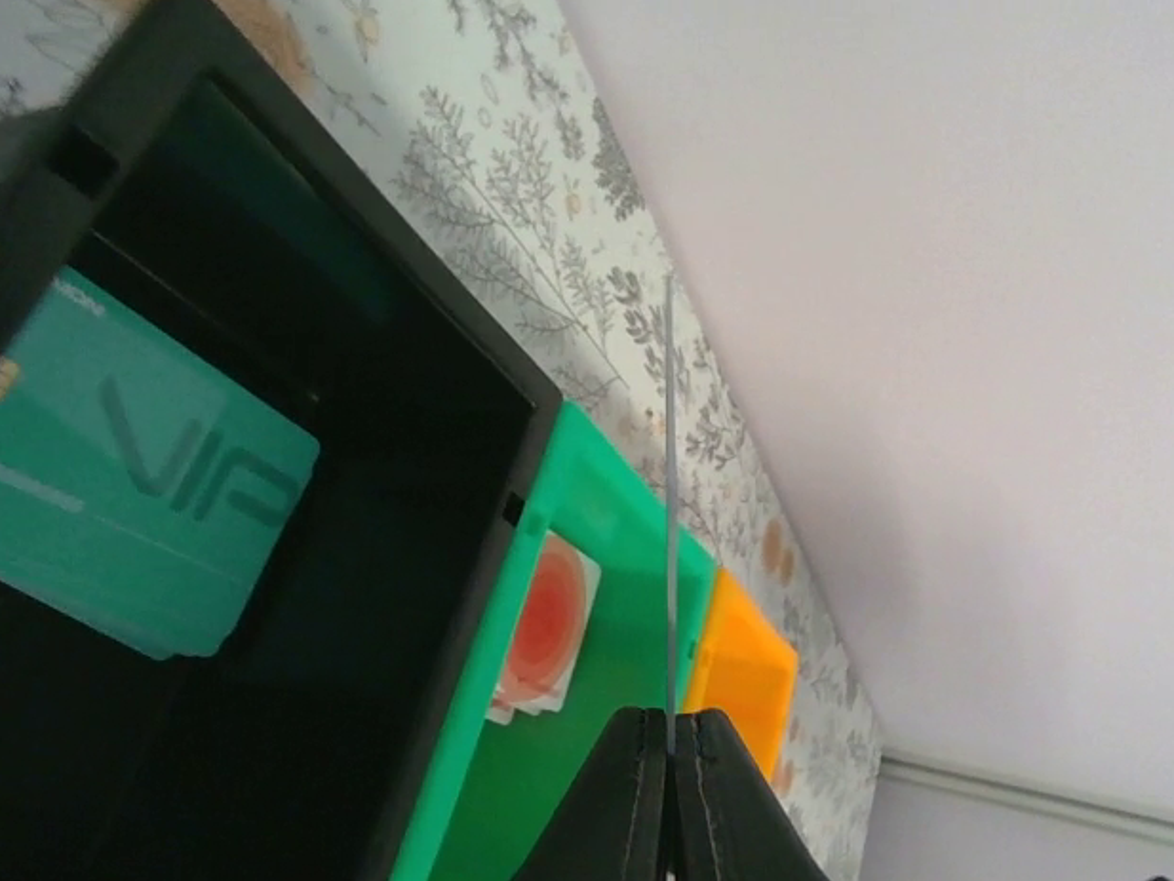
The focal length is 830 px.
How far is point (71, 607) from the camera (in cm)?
17.2
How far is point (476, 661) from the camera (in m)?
0.189
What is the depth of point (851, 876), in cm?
86.9
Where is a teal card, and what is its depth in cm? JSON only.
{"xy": [111, 482], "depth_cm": 17.3}
